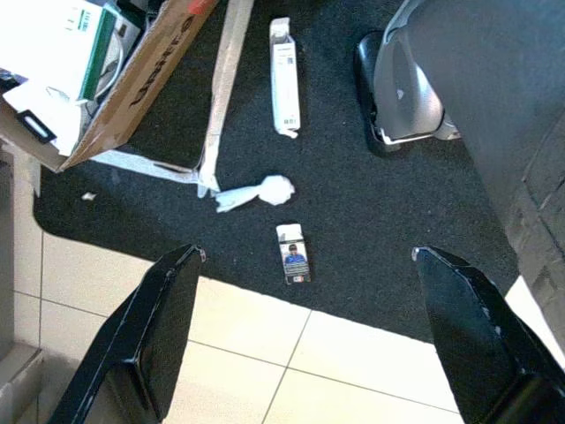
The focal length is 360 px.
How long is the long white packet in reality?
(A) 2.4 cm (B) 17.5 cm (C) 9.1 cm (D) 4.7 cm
(B) 17.5 cm
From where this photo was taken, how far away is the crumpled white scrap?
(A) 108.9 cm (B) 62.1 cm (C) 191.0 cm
(B) 62.1 cm
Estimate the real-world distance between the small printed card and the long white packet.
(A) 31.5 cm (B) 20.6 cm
(A) 31.5 cm
